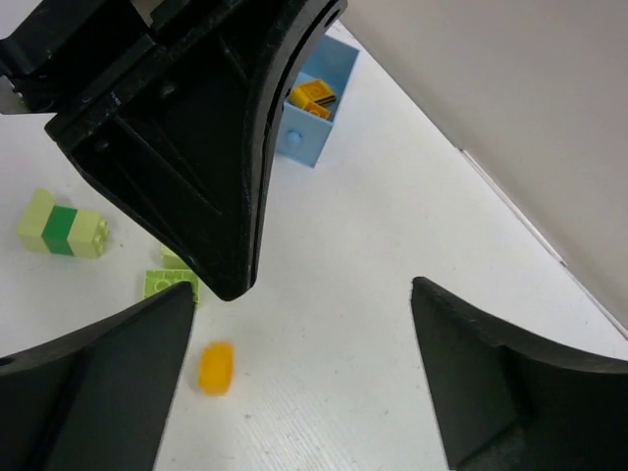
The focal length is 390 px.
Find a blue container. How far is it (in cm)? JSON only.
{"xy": [304, 131], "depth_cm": 44.1}
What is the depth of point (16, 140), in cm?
38.7
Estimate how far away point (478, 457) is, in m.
0.09
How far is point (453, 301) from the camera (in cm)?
11.4
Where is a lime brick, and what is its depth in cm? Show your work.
Pixel: (33, 221)
Edge pixels: (32, 250), (38, 189)
Span in the image = √((38 − 32)² + (250 − 189)²) = 61 px
Real span ≈ 5.4 cm
Distance from the camera = focal length × real span ÷ span in the image = 390 × 5.4 ÷ 61 = 34.5 cm
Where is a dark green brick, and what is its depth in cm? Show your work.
Pixel: (57, 228)
Edge pixels: (56, 253), (61, 207)
Span in the image = √((61 − 56)² + (253 − 207)²) = 46 px
Real span ≈ 4.1 cm
Distance from the camera = focal length × real span ÷ span in the image = 390 × 4.1 ÷ 46 = 34.8 cm
